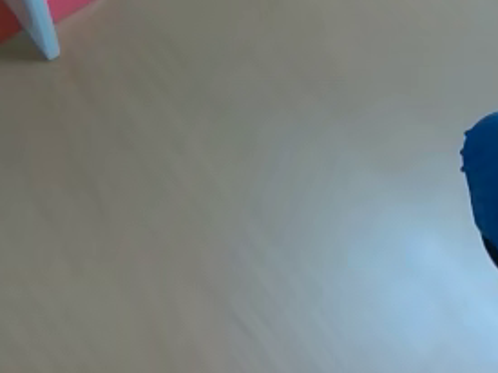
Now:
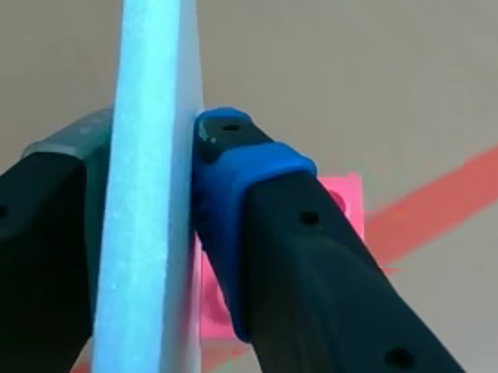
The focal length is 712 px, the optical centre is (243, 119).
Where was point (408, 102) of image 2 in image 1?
out of view
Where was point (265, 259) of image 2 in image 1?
on the gripper
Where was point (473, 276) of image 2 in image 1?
out of view
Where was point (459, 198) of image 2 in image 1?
out of view
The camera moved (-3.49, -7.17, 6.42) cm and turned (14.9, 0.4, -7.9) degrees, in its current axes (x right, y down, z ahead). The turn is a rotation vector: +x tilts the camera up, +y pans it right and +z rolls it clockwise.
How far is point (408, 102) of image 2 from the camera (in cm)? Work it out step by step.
Same point in image 1: out of view, so can't triangulate
Depth by eye ≈ 31.8 cm
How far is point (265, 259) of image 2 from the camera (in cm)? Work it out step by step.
Same point in image 1: it moves with the camera, so can't triangulate
Depth by eye ≈ 9.0 cm
